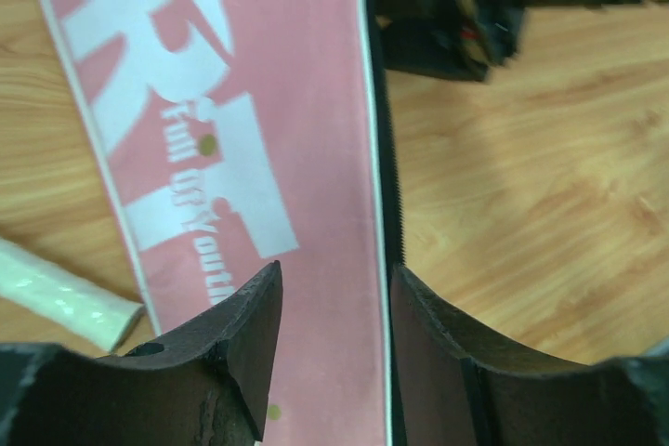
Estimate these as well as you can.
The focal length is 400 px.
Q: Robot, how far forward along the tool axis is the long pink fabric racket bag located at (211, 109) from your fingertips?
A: 11.4 centimeters
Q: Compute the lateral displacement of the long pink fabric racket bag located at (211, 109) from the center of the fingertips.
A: Left: 7.2 centimeters
